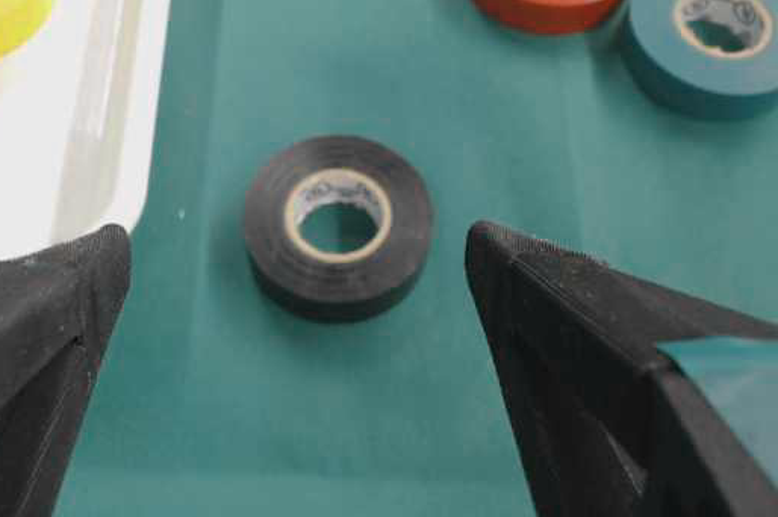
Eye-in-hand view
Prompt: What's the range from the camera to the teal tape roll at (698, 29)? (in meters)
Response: approximately 0.392 m

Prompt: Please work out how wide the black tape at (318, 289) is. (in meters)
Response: approximately 0.064 m

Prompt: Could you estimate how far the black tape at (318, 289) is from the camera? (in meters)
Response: approximately 0.321 m

